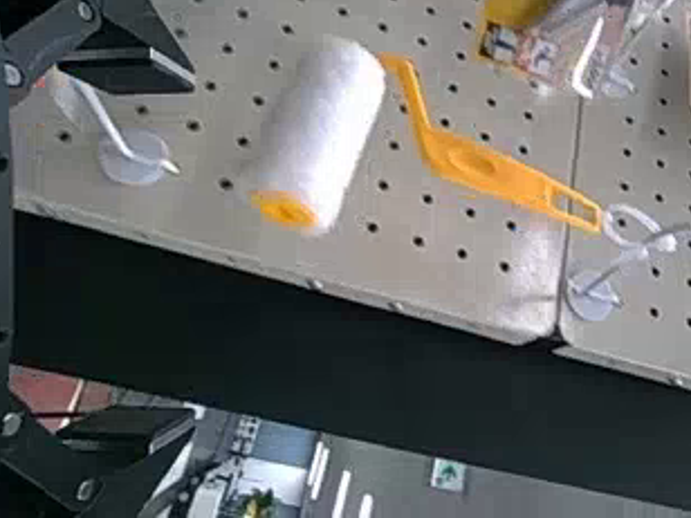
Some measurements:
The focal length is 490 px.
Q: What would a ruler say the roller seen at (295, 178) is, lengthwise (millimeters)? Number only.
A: 83
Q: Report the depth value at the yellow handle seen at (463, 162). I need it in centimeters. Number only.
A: 21.9
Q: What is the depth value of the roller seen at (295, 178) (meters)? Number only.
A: 0.182
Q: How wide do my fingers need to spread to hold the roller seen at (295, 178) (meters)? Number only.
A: 0.039
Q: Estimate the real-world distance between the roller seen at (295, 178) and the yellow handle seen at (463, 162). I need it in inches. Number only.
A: 3.0
